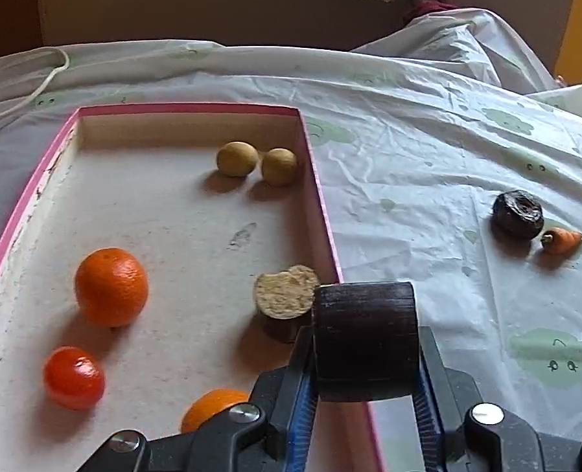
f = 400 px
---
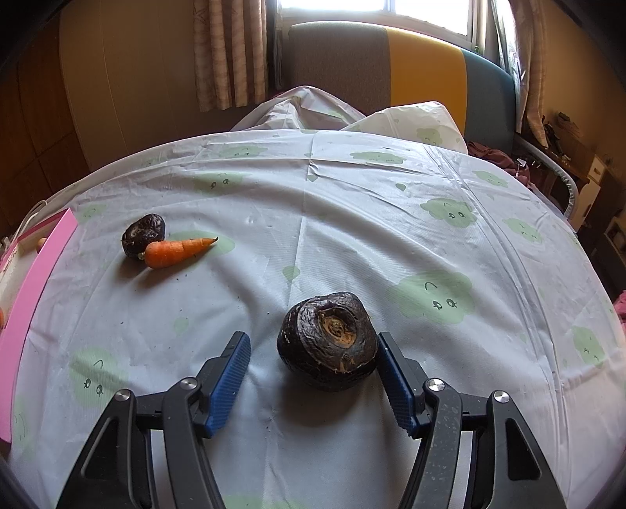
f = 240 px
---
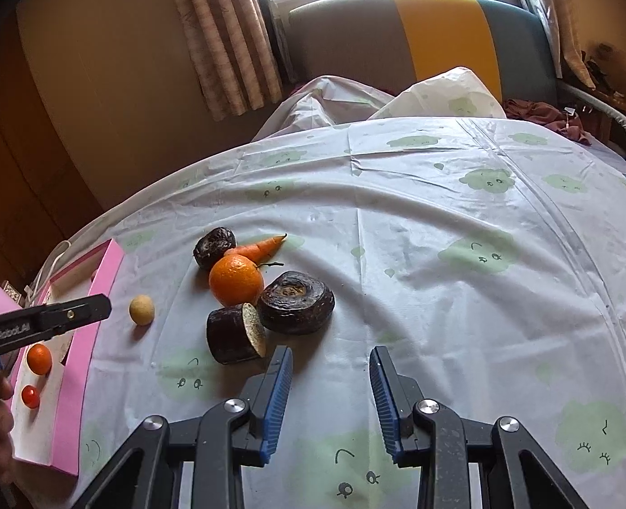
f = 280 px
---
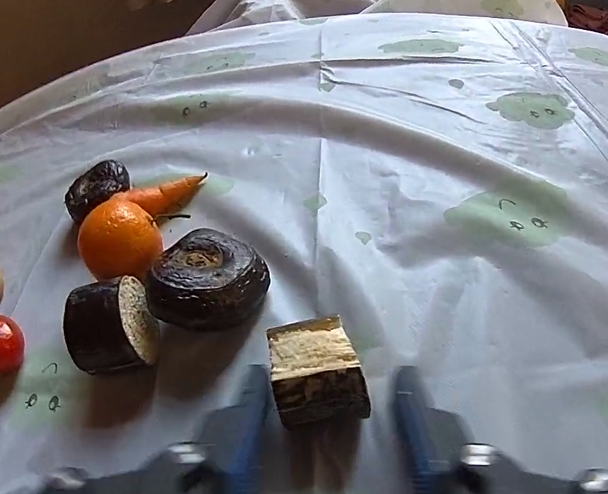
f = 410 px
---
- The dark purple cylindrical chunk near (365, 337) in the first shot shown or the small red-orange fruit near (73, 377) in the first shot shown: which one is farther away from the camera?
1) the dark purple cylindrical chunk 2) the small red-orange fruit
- 2)
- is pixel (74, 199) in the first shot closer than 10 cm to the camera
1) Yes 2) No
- 2)
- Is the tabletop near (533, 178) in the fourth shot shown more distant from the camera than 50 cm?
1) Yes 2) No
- 2)
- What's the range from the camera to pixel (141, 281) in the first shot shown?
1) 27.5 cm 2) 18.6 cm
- 2)
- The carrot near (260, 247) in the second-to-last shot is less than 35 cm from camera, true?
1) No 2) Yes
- 2)
